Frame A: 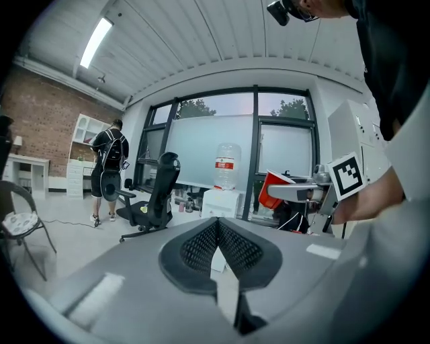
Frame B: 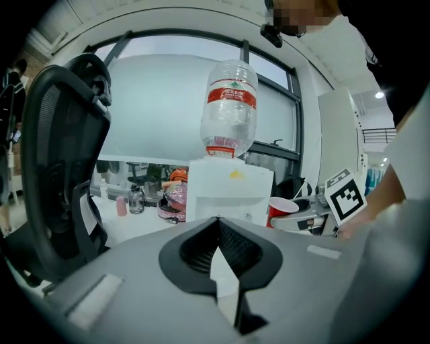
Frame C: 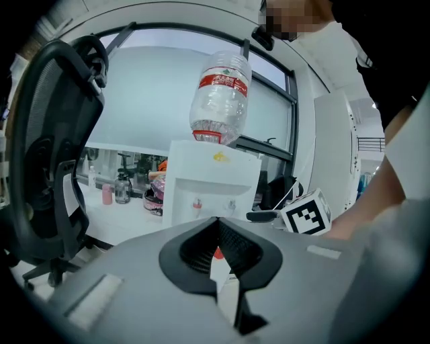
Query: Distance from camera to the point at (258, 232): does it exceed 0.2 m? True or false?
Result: false
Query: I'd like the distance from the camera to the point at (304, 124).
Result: 1.01 m
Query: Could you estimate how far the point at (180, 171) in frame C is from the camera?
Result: 0.26 m
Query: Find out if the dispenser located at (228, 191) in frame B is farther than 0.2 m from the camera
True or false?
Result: true
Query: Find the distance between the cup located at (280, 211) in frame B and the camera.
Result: 0.18 m
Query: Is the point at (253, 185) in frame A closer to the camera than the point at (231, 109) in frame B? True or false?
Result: false
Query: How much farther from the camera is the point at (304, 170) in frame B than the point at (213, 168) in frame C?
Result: 0.76 m
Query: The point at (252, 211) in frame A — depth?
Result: 1.33 m
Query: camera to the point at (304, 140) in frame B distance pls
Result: 1.05 m
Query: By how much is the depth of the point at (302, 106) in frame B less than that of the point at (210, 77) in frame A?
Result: 0.36 m
